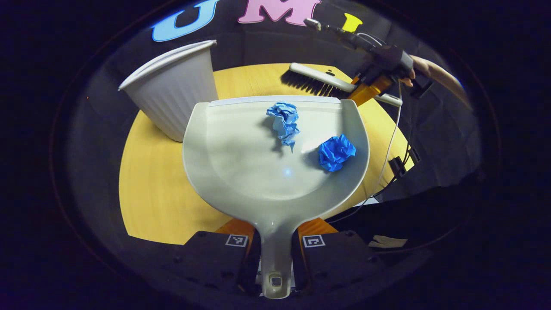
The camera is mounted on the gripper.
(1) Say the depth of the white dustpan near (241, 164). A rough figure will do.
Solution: 6 in
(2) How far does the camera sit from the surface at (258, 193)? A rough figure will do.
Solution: 6 in
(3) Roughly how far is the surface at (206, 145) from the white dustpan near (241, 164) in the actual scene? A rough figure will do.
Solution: 2 in
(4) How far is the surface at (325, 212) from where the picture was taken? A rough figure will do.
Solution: 4 in
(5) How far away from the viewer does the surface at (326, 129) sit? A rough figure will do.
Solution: 6 in
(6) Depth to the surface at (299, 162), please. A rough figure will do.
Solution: 6 in
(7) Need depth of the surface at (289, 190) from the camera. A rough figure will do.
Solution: 6 in
